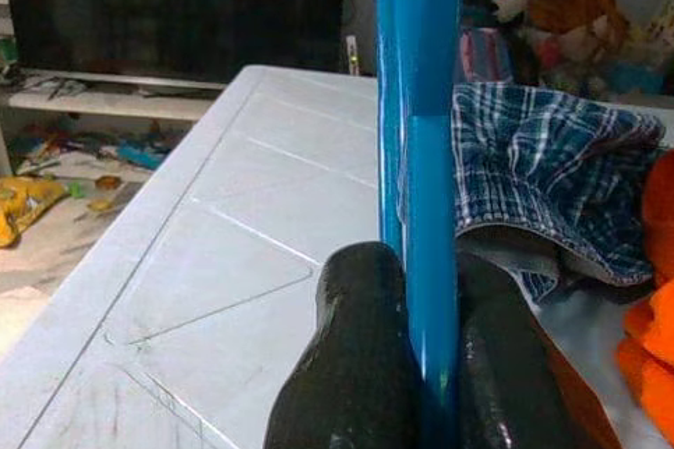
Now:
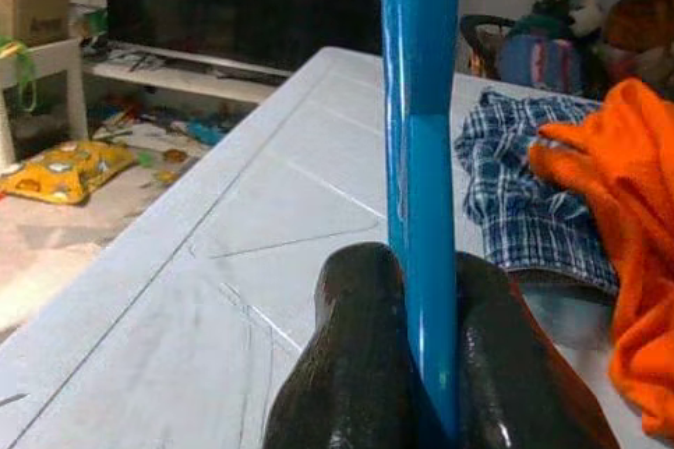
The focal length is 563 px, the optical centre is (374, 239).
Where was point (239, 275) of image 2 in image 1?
[162, 360]
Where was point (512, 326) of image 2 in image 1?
on the gripper
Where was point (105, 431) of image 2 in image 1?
out of view
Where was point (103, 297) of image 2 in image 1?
[5, 416]
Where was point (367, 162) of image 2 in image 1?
[298, 198]
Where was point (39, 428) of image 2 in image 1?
out of view
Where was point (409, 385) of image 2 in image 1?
on the gripper
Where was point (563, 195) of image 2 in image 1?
moved
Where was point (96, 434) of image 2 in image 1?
out of view
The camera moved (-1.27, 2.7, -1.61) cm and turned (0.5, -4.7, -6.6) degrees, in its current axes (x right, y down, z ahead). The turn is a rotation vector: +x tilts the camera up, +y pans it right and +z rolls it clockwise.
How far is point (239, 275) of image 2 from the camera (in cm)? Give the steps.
Match in image 1: (162, 360)
Lens distortion: small
With the camera's turn undone = (162, 360) rotated by (-0.5, 4.7, 6.6) degrees = (201, 340)
Parallax in y = 340 - 275 = 65 px
Pixels from centre = 340 - 239 = 101 px
Depth = (focal length · move down - pixels from centre · move ahead) / parallax = (563 · 2.7 - 101 · (-1.61)) / 65 = (1520.1 - (-162.61)) / 65 = 1682.71 / 65 = 25.9 cm
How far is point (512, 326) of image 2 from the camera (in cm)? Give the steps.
Match in image 1: it moves with the camera, so can't triangulate
Estimated depth ≈ 7.0 cm
